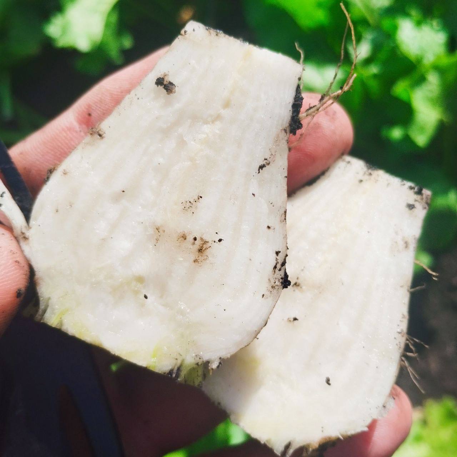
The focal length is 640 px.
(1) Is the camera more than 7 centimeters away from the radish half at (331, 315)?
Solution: Yep.
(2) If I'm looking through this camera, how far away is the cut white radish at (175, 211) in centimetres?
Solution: 15.2 centimeters.
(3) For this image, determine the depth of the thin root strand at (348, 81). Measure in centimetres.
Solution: 16.1 centimeters.
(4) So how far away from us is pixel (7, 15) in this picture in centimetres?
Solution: 23.7 centimeters.
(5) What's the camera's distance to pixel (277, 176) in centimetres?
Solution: 15.4 centimeters.
